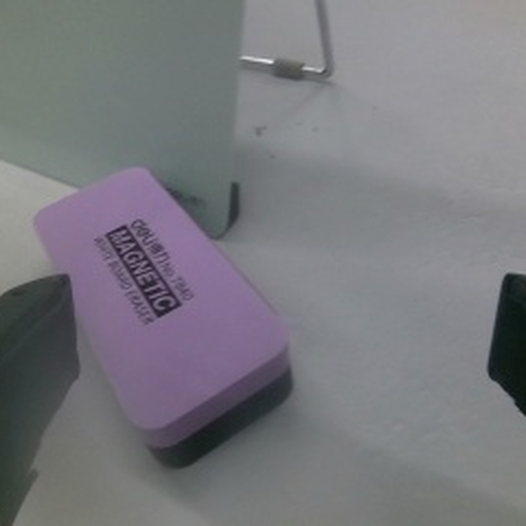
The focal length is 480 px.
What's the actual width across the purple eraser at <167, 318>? About 4.9cm across.
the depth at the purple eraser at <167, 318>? The purple eraser at <167, 318> sits about 14.2cm away.
